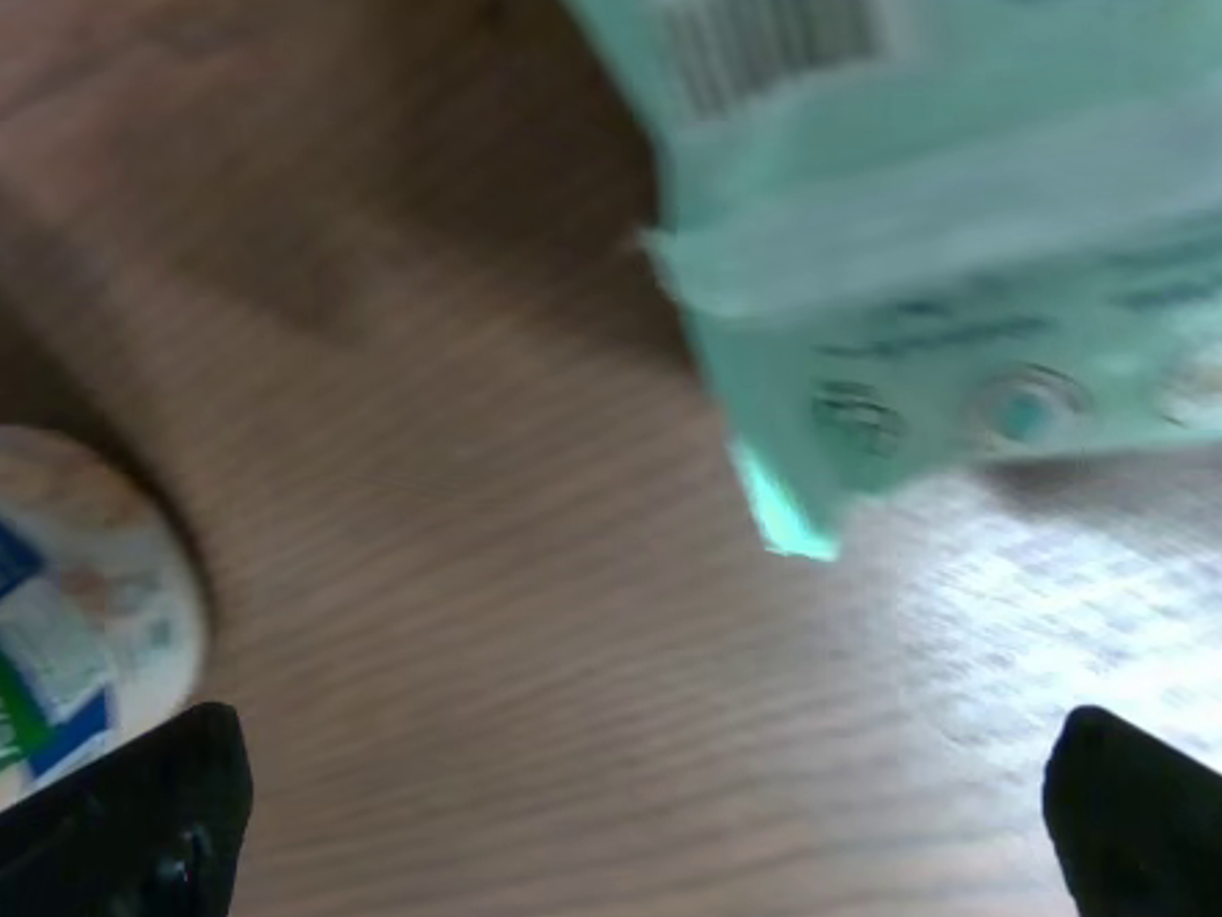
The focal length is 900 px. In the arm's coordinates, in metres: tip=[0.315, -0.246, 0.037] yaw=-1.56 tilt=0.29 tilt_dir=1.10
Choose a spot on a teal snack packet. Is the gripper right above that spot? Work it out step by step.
Teal snack packet: at (1074, 194)
Going straight down, the gripper lands at: (707, 575)
Error right in the image ≈ 0.038 m
Error up in the image ≈ 0.059 m
Image right, in the arm's axes = (cos(yaw), sin(yaw)) = (cos(-1.56), sin(-1.56)) = (0.011, -1.000)
Image up, in the arm's axes = (-sin(yaw), cos(yaw)) = (1.000, 0.011)
Move = error right · image right + error up · image up = 0.038 · (0.011, -1.000) + 0.059 · (1.000, 0.011) = (0.059, -0.037) m
New position = tip + move = (0.315, -0.246) + (0.059, -0.037) = (0.374, -0.283) m
Length of the move = √(0.059² + (-0.037)²) = 0.070 m
Lined up (within 0.02 m)? 0.070 ≥ 0.02, so no
